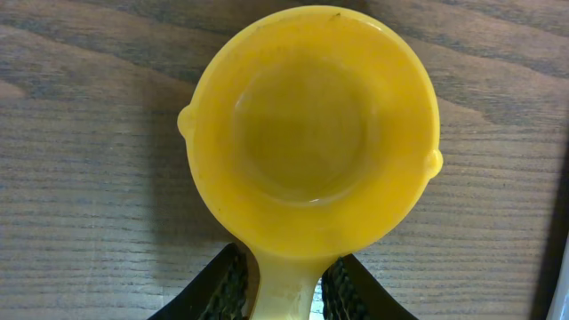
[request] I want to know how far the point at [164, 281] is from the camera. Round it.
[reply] approximately 4 inches
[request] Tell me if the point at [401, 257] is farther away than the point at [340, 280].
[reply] yes
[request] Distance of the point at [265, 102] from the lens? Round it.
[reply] approximately 4 inches
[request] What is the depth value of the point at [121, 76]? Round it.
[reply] approximately 4 inches
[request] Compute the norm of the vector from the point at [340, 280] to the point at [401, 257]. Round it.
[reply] approximately 2 inches
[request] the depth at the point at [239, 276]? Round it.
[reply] approximately 4 inches
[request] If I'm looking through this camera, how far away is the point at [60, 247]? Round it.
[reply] approximately 4 inches
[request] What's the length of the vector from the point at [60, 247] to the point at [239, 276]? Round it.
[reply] approximately 3 inches
